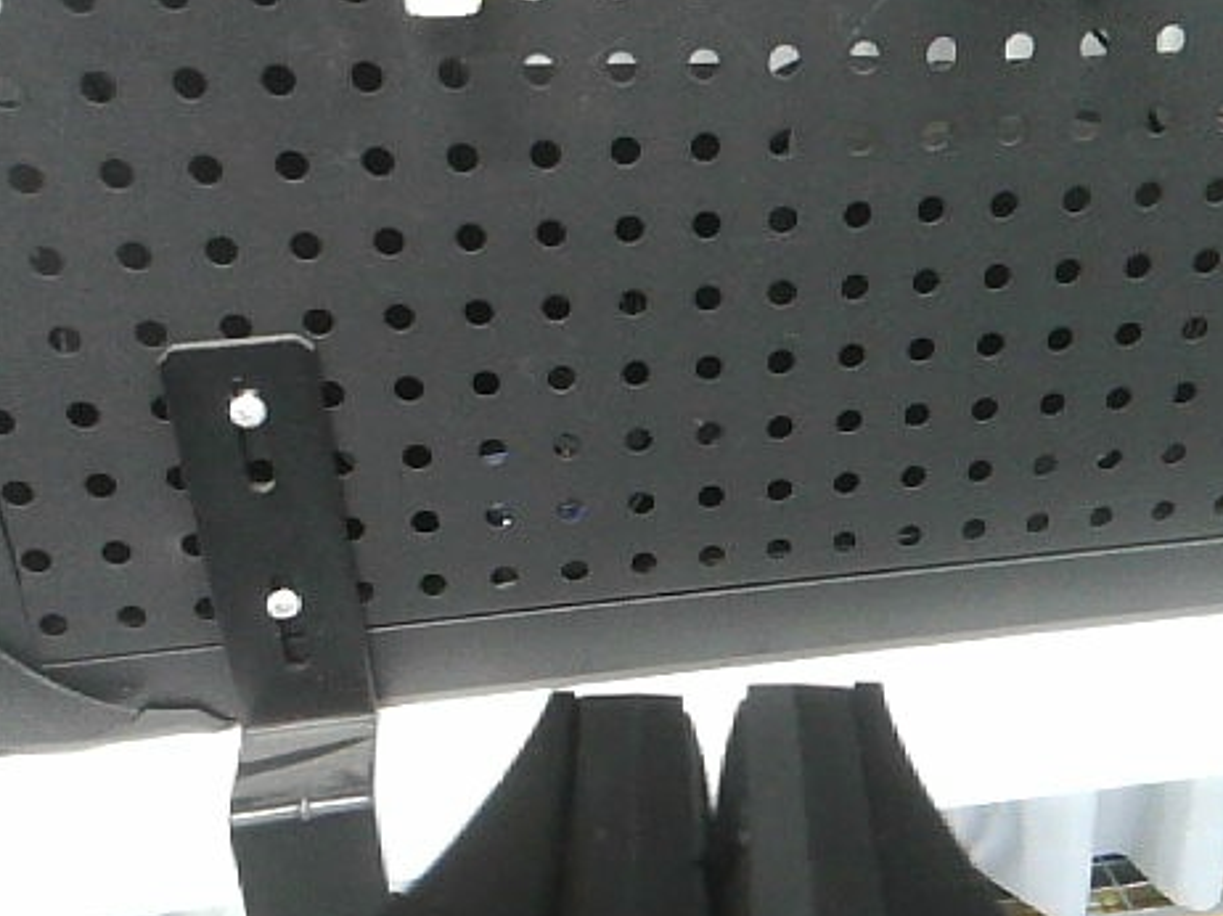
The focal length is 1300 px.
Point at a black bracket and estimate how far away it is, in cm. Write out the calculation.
Pixel: (273, 528)
Opposite edges: (231, 671), (367, 650)
Apparent size = sqrt((367 - 231)**2 + (671 - 650)**2) = 138 px
True size ~ 3.0 cm
Distance = focal length * true size / apparent size = 1300 * 3.0 / 138 = 28.3 cm
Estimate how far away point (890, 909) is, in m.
0.082
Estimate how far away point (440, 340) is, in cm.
27.1
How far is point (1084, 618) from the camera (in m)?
0.330
